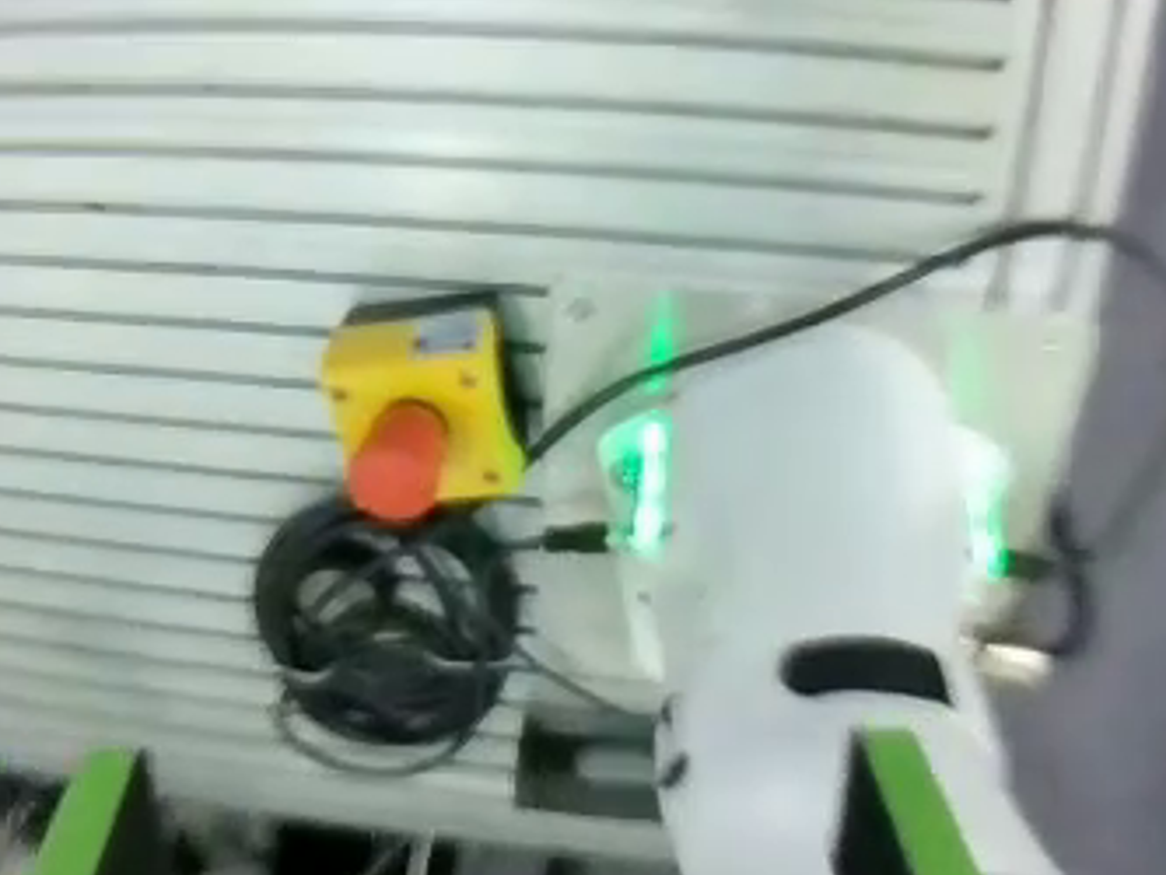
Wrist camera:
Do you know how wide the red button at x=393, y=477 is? It's about 1.3 in across.
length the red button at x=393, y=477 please Best guess, 2.0 in.
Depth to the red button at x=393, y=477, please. It's roughly 19.9 in from the lens.
